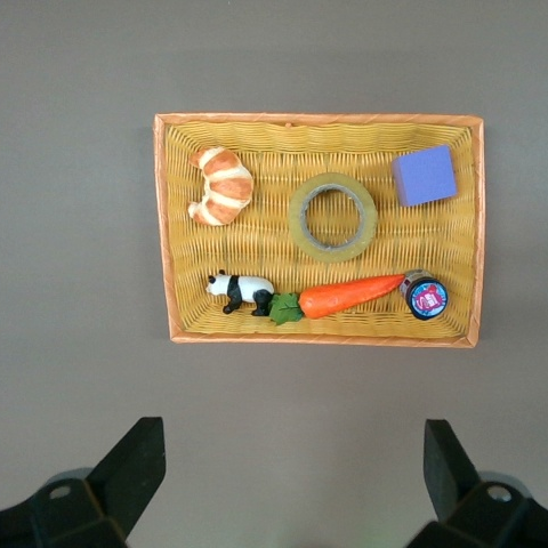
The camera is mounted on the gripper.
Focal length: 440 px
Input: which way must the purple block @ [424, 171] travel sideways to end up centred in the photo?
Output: Left.
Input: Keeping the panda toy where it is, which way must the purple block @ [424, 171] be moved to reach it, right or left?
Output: Left.
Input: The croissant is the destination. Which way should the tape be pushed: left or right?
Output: Left.
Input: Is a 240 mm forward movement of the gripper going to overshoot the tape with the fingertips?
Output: No.
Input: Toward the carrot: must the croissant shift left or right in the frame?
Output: Right.
